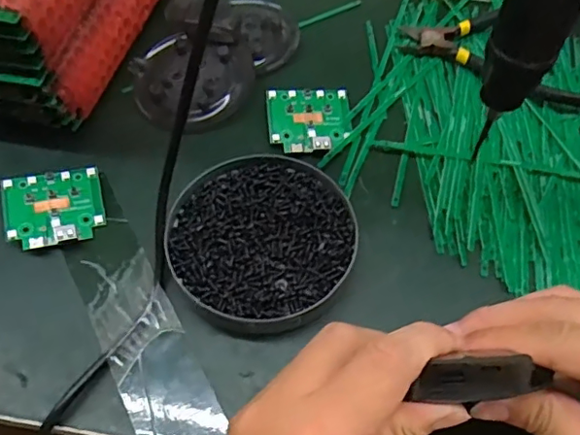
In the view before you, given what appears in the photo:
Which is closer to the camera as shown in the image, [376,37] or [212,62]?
[212,62]

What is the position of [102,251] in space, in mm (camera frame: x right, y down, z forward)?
(-118, 22, 349)

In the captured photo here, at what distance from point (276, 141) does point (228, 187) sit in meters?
0.058

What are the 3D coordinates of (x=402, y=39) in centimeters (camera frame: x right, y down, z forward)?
(9.2, -14.5, 44.9)

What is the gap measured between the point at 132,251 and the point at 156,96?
0.127 metres

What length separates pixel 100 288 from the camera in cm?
33.3

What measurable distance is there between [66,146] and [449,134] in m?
0.269

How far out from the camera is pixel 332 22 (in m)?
0.464

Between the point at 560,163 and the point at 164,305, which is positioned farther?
the point at 560,163

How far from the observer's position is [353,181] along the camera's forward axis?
37.6 centimetres

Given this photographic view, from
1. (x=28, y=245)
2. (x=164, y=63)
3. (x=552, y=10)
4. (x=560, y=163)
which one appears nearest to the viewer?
(x=552, y=10)

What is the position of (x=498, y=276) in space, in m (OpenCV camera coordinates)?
(0.127, 0.036, 0.336)

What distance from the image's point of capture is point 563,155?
15.13 inches

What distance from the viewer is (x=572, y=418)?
23.1cm

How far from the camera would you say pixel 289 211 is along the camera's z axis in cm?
33.9

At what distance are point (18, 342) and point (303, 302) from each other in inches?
6.50

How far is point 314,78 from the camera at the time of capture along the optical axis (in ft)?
1.388

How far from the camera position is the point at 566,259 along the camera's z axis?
344mm

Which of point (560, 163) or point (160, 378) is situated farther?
point (560, 163)

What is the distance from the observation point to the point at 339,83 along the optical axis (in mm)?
421

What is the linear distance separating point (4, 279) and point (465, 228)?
0.290 m

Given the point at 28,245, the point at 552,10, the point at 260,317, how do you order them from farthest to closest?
the point at 28,245
the point at 260,317
the point at 552,10

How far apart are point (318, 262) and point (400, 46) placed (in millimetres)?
217
